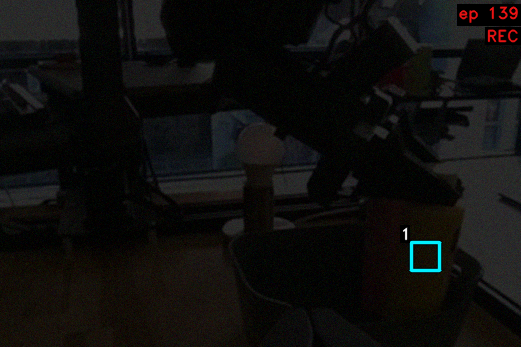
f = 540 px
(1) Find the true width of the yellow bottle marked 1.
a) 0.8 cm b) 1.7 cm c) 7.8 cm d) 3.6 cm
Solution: c)
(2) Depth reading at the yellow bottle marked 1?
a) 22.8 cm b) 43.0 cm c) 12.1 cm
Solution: b)
